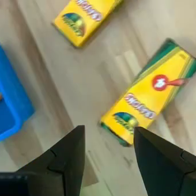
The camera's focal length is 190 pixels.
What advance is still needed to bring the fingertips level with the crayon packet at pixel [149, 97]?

7 centimetres

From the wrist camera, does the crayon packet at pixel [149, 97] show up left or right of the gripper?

right

